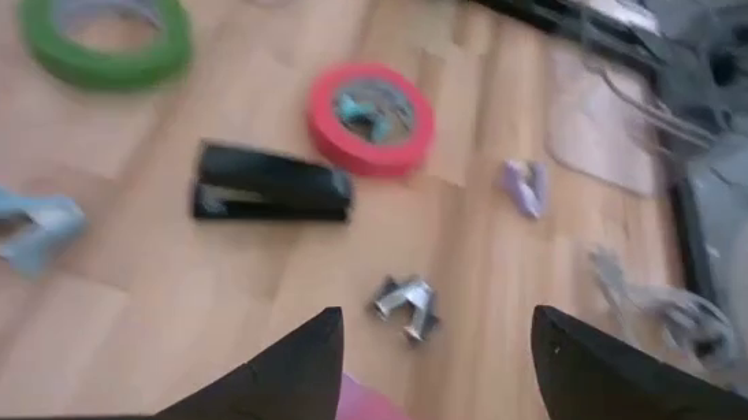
Q: Lateral offset direction of the green tape roll seen at (x=92, y=69) relative to the TCP: left or right?
A: left
Q: Which direction and how far sideways to align the fingertips with the stapler seen at (x=256, y=185) in centimeters? Count right as positive.
A: -11.2
Q: how much further forward from fingertips to the stapler seen at (x=256, y=185)
[centimeters]
A: 21.0
Q: how far till the fingertips are even with the green tape roll seen at (x=92, y=69)
[centimeters]
A: 27.0
